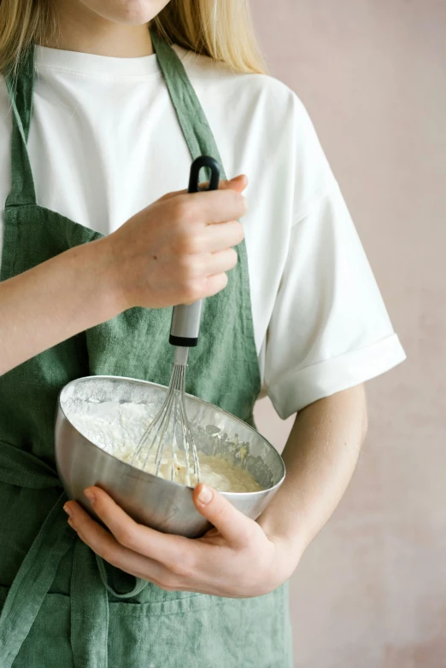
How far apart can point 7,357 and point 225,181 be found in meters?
0.24

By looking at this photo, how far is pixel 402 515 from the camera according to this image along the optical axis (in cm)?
145

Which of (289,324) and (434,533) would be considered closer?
(289,324)

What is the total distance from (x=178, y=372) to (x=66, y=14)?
0.47 metres

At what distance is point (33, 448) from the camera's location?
0.81m

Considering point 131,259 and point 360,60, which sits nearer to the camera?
point 131,259

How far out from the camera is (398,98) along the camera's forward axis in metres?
1.33

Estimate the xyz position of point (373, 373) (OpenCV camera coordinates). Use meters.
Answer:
(0.18, 0.05, 0.87)

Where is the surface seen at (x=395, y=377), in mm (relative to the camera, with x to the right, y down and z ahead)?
(325, 82, 1403)

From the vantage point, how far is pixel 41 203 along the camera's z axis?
0.80 meters

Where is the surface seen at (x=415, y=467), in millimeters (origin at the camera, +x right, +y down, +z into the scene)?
(373, 258, 1439)

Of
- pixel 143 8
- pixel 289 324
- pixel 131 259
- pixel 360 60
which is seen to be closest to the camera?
pixel 131 259

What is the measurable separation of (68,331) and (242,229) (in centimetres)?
17

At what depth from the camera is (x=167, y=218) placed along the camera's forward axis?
22.9 inches

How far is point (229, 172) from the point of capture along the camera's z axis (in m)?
0.86

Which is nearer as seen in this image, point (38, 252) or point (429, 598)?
point (38, 252)

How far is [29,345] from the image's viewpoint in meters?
0.63

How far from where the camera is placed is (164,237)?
0.59m

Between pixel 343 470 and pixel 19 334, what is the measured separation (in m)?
0.40

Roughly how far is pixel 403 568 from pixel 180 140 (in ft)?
3.29

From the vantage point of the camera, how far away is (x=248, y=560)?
68 cm

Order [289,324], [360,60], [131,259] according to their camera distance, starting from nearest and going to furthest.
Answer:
[131,259], [289,324], [360,60]

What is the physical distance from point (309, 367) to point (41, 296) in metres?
0.35
